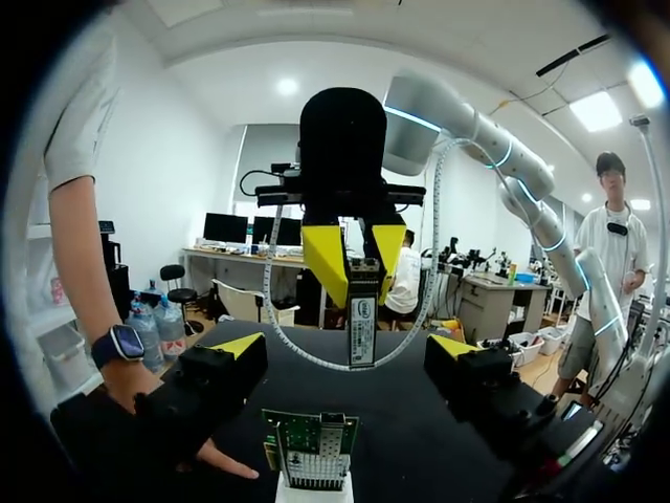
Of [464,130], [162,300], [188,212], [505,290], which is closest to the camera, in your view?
[464,130]

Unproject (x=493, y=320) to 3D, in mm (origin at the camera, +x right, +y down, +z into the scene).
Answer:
(1305, 560, 1563)

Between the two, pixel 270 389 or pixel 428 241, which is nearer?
pixel 270 389

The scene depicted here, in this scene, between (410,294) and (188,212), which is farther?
(188,212)

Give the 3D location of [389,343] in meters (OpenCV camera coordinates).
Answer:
(0.116, 0.226, 0.535)

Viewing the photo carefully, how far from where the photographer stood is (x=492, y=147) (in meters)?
0.295

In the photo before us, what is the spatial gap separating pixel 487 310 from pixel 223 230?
3054 millimetres

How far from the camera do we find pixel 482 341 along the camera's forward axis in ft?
5.152

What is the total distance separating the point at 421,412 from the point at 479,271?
2681 millimetres

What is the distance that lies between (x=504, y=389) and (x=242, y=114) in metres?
3.409

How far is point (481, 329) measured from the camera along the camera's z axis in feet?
5.115

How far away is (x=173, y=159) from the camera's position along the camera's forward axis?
169.1 cm

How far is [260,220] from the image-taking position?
2572 mm

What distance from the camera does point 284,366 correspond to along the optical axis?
386mm

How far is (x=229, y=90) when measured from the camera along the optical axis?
1.735 meters

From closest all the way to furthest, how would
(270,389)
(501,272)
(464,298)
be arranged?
1. (270,389)
2. (464,298)
3. (501,272)

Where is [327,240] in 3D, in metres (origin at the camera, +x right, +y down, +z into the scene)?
(-0.012, -0.010, 0.143)

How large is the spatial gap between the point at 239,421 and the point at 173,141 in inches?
104.16

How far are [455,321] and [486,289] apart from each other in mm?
382

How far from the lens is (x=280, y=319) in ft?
4.473

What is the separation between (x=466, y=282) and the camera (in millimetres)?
1850

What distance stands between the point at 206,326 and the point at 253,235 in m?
1.240

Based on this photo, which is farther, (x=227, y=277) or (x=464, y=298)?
(x=227, y=277)
